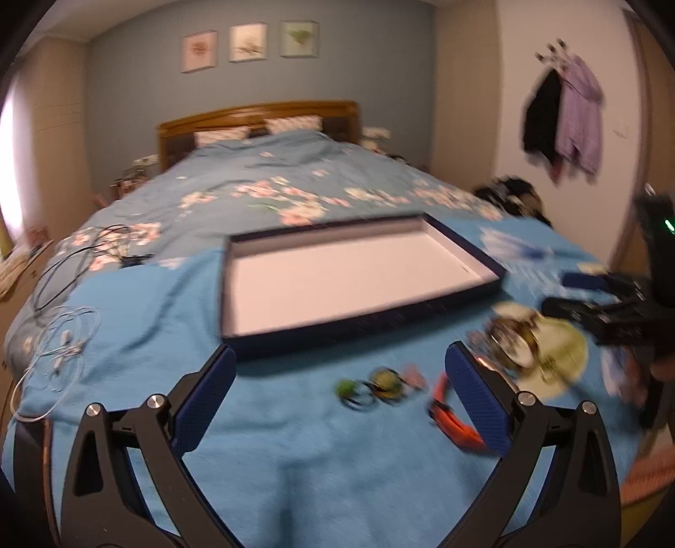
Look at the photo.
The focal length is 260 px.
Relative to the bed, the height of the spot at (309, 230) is 2 cm.
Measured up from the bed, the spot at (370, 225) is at 2 cm.
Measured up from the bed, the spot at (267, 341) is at 2 cm.
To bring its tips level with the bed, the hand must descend 6 cm.
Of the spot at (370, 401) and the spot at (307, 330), the spot at (370, 401) is lower.
